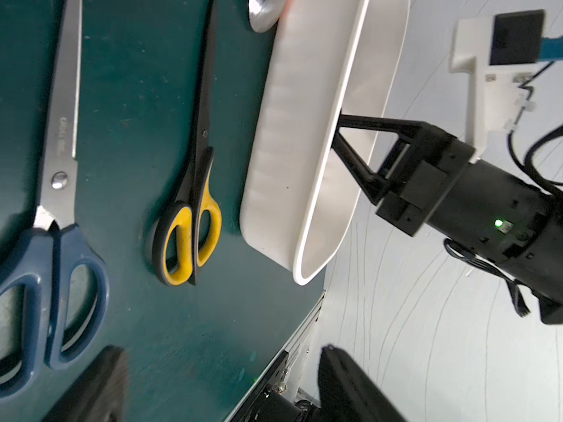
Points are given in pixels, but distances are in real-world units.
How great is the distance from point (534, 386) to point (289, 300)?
44.2 cm

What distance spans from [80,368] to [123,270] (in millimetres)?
55

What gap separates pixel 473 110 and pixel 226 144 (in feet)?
0.53

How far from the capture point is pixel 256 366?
1.528 ft

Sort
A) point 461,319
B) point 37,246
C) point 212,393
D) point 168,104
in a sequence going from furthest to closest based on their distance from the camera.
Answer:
point 461,319, point 212,393, point 168,104, point 37,246

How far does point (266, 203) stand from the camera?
24.8 cm

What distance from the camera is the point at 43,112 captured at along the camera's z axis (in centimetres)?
10.6

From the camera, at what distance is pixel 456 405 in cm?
69.5

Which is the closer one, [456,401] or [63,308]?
[63,308]

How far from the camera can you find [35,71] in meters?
0.10

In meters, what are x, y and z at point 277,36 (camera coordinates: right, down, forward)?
(-0.004, -0.119, 0.228)

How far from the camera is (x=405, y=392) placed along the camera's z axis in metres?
0.73

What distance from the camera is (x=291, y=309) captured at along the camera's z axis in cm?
53.2

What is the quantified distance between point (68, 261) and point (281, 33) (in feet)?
0.63

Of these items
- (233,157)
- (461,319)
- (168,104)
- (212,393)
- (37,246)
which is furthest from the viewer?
(461,319)

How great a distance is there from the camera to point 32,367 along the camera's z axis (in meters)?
0.13

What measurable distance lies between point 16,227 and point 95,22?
82 millimetres

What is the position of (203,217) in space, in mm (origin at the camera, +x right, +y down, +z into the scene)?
(-58, 4, 228)

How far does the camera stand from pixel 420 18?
57.6cm

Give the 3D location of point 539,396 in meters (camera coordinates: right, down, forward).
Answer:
(0.411, 0.282, 0.637)

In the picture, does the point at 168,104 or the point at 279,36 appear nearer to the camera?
the point at 168,104

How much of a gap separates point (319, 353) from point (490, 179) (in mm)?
641

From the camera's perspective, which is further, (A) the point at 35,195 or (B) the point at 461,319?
(B) the point at 461,319
